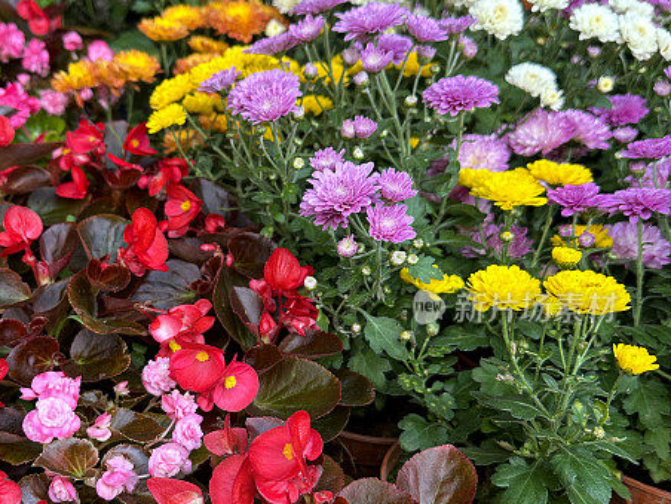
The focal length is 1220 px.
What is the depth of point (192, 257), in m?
0.81
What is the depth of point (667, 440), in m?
0.75
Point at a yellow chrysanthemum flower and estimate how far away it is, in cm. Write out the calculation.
Position in the image: (587, 292)
Edge pixels: (545, 283), (630, 301)
Apparent span = sqrt((630 - 545)^2 + (301 - 283)^2) = 87 px
Real span: about 4.6 cm
Distance = focal length * real span / apparent span = 1220 * 4.6 / 87 = 64.5 cm
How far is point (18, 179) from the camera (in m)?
0.86
